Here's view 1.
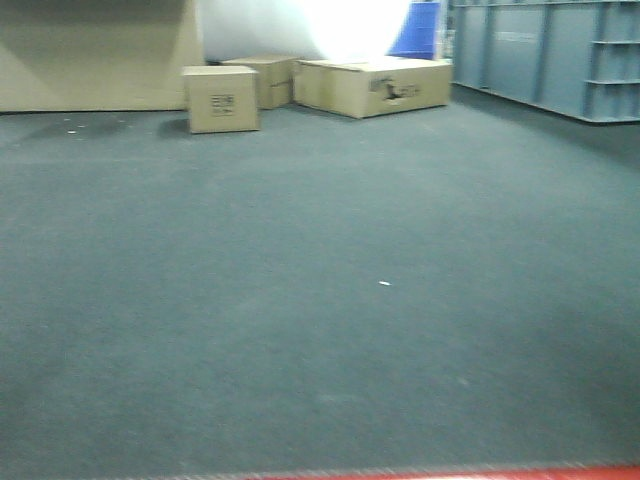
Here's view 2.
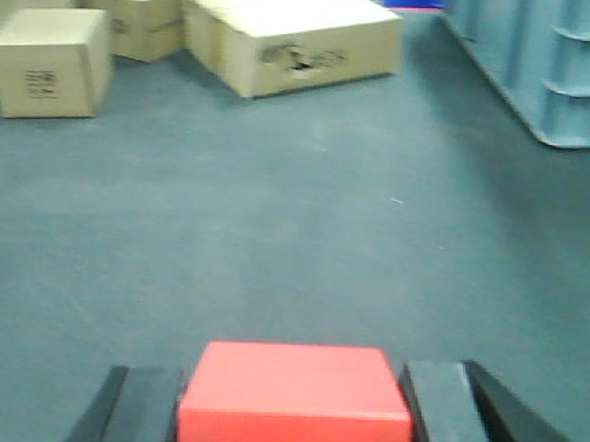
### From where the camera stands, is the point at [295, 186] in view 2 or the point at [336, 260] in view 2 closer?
The point at [336, 260] in view 2

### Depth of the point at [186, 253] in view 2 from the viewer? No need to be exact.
24 inches

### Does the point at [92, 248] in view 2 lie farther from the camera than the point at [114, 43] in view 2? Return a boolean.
False

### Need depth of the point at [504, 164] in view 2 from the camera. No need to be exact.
30 inches

